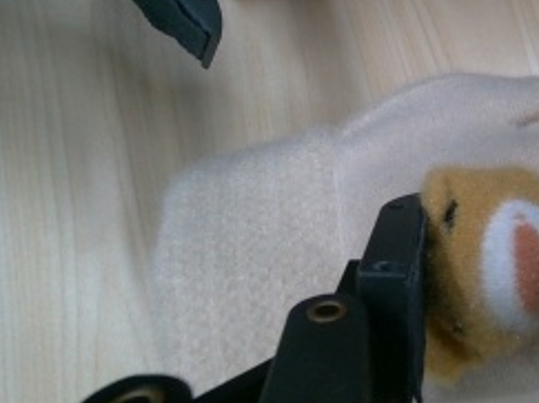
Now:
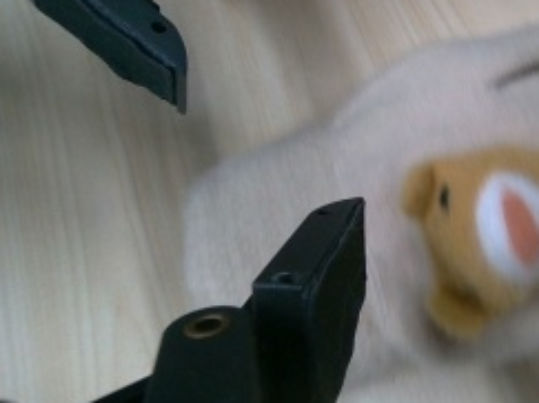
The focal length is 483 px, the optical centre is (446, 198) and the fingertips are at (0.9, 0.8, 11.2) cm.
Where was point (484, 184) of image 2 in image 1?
[497, 210]
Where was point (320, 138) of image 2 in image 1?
[324, 144]
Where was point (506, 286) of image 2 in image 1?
[500, 329]
